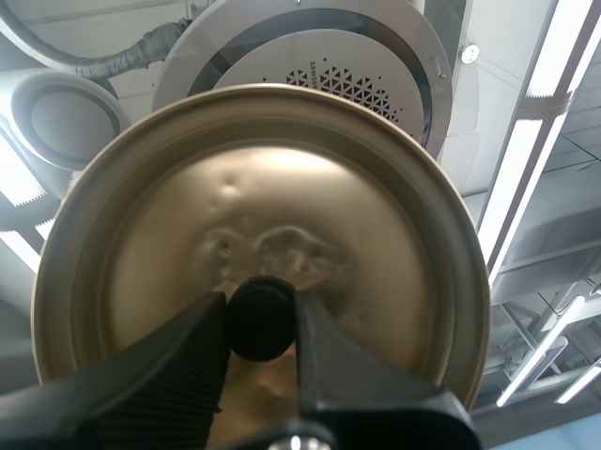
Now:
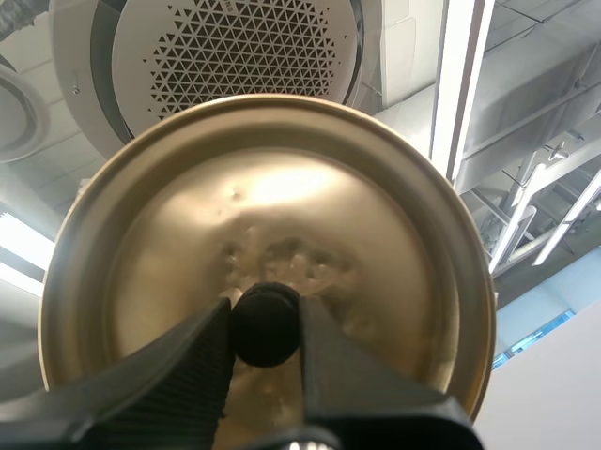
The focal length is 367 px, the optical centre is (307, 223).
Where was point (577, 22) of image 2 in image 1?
out of view
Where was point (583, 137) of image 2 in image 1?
out of view
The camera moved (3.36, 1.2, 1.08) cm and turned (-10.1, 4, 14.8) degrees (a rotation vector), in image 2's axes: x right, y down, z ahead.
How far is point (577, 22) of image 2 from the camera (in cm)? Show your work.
In image 1: out of view, so can't triangulate
Estimated depth ≈ 295.9 cm
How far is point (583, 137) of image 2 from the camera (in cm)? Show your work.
In image 1: out of view, so can't triangulate
Estimated depth ≈ 377.0 cm
